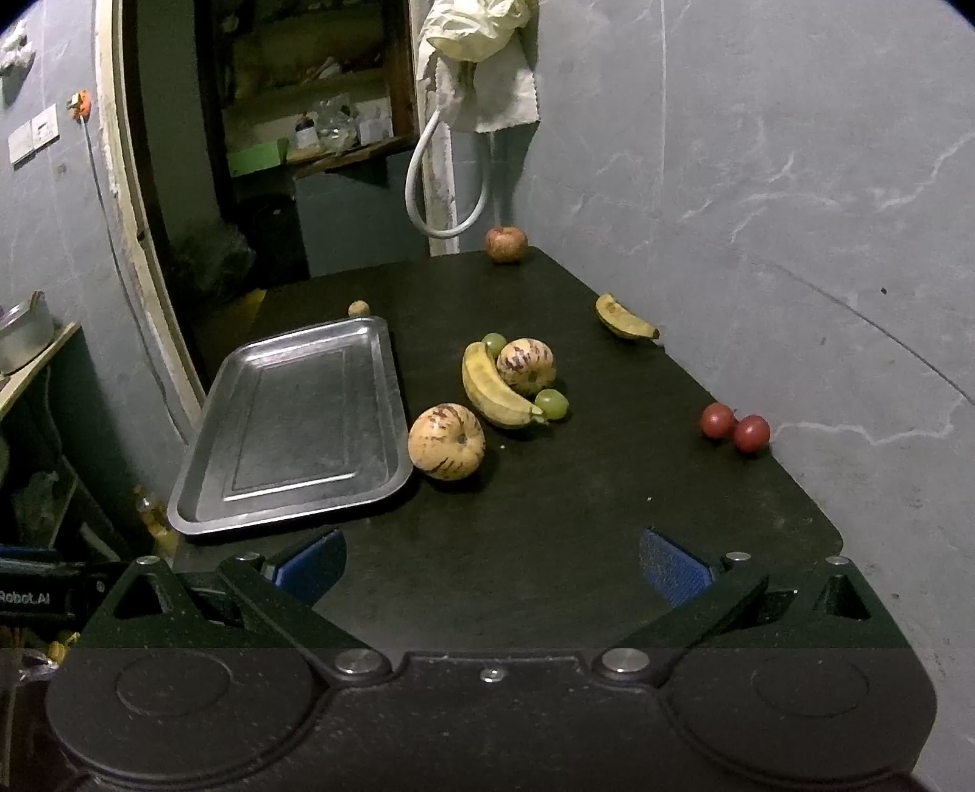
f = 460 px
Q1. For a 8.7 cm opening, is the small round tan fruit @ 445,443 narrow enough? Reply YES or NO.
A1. YES.

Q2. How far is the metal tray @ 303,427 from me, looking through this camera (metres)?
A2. 0.39

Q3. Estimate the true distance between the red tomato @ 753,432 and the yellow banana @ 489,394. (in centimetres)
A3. 22

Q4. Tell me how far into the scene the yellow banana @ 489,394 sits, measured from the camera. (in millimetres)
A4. 362

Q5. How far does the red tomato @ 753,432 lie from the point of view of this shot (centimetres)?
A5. 32

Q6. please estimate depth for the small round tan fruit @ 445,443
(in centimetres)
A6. 30

